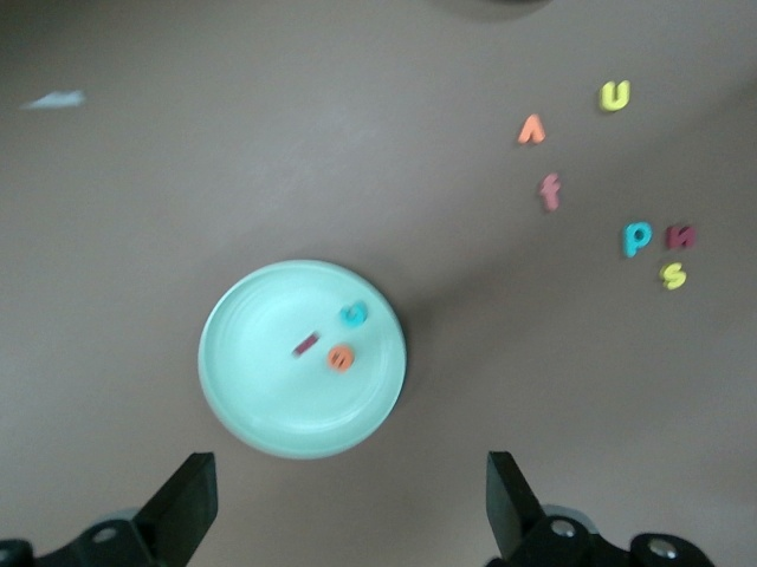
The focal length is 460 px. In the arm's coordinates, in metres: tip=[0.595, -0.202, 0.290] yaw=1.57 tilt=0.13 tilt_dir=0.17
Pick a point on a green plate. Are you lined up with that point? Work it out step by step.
Green plate: at (261, 390)
Where the gripper would land: (364, 293)
Error right in the image: about -0.107 m
Error up in the image: about -0.100 m
Image right, in the arm's axes = (cos(yaw), sin(yaw)) = (cos(1.57), sin(1.57)) = (0.001, 1.000)
Image up, in the arm's axes = (-sin(yaw), cos(yaw)) = (-1.000, 0.001)
Move = error right * image right + error up * image up = -0.107 * (0.001, 1.000) + (-0.100) * (-1.000, 0.001) = (0.100, -0.107) m
Goal = tip + move = (0.595, -0.202) + (0.100, -0.107) = (0.695, -0.309) m
Length of the move = sqrt(0.100^2 + (-0.107)^2) = 0.146 m
Lined up (within 0.02 m)? 0.146 >= 0.02, so no
